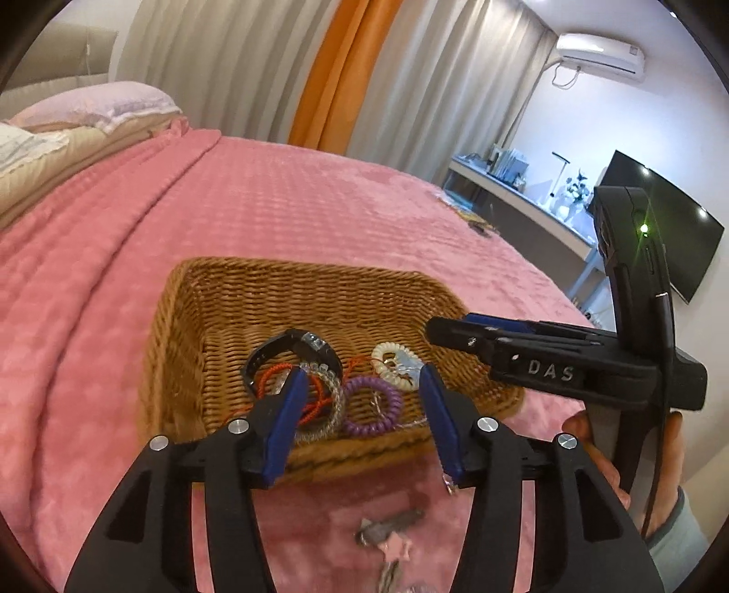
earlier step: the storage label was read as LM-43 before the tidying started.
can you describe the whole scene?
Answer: it's a bedroom seen from a gripper camera, with a brown woven basket of bands and hair ties on a pink bedspread. a hand is holding a black device marked das on the right, and a few small hair clips lie in front of the basket. behind that there are pale curtains with an orange strip, a desk, a wall-mounted screen and an air conditioner.
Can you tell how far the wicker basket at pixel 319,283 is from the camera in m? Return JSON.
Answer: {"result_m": 0.27}
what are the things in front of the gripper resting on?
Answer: they're on a bed with a fuzzy pink cover.
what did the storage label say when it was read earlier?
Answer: the storage label said LM-43.
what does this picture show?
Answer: a gripper is held over a woven basket of hair ties and a black wristband, with a few small clips lying nearby.
